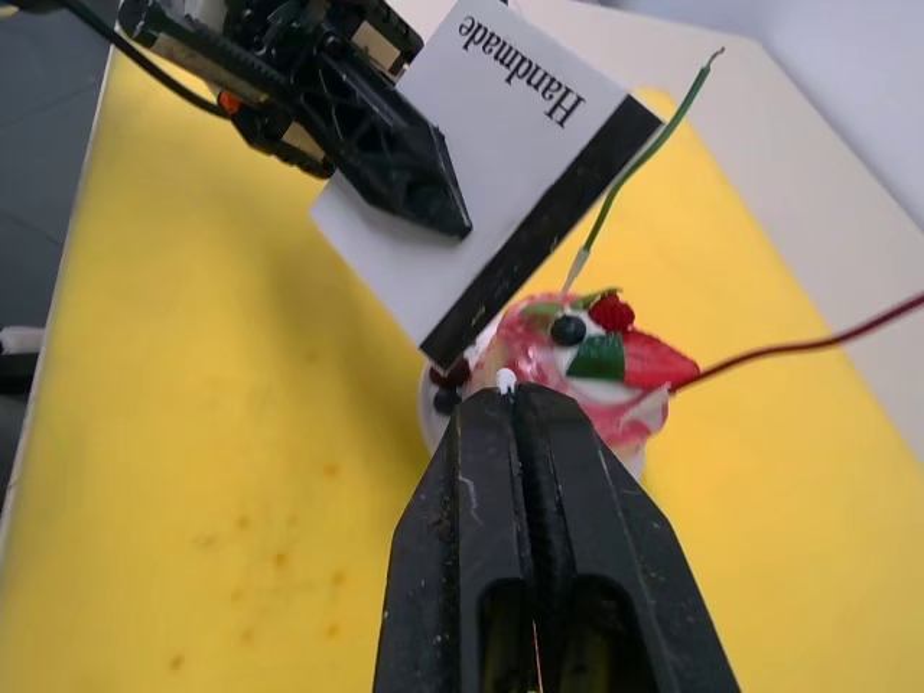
To pick up the black striking strip at (x=633, y=123), how wide is it across in cm?
About 1.1 centimeters
What is the longest measurement of the black striking strip at (x=633, y=123) in cm?
About 8.8 centimeters
how far away is the black striking strip at (x=633, y=123) from the camera in this shot
(in cm)
About 14.3 centimeters
